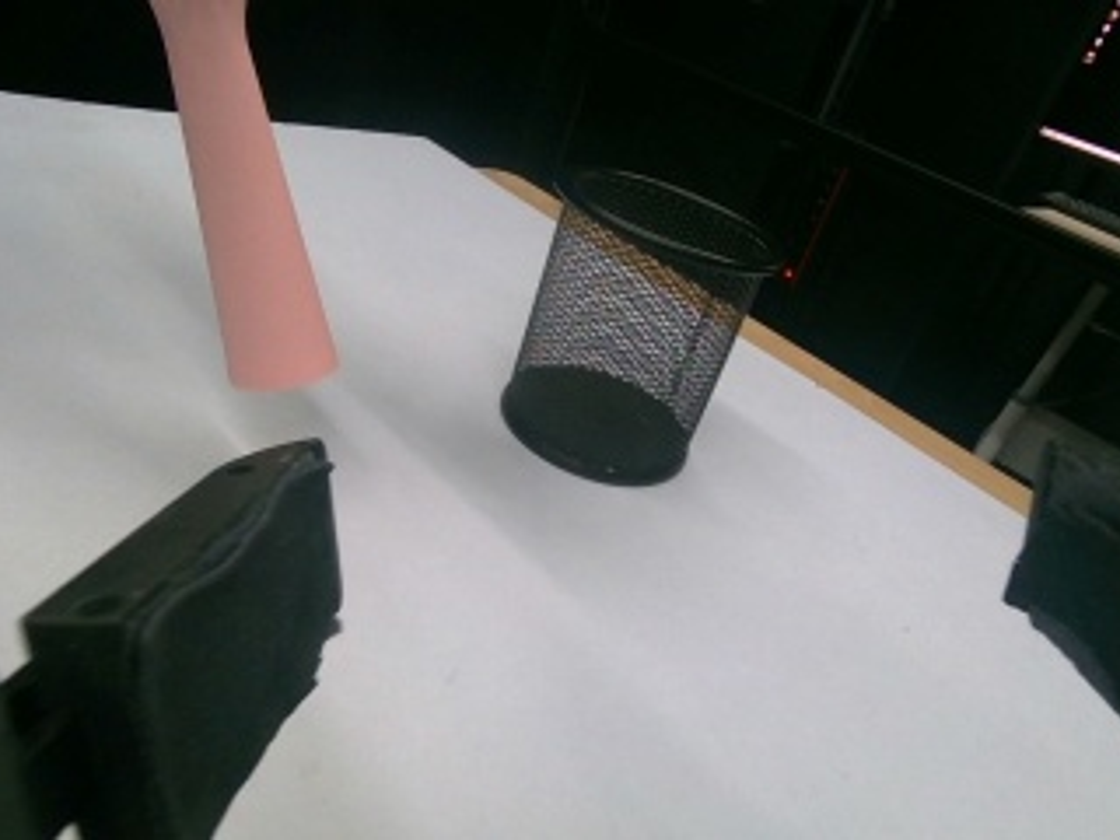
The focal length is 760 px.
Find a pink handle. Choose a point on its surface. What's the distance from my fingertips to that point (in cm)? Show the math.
Where the fingertips would meet: pixel (674, 464), depth ~ 11.2 cm
Pink handle: pixel (274, 323), depth ~ 21.3 cm
Forward = object depth - fingertip depth = 21.3 - 11.2 = 10.1 cm
Right of the fingertips ~ -10.4 cm
Down from the fingertips ~ -3.3 cm
Distance = sqrt(forward**2 + right**2 + down**2) = sqrt(10.1**2 + (-10.4)**2 + (-3.3)**2) = 14.9 cm
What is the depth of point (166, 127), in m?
0.46
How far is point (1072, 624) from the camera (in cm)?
7.8
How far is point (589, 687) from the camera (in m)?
0.21
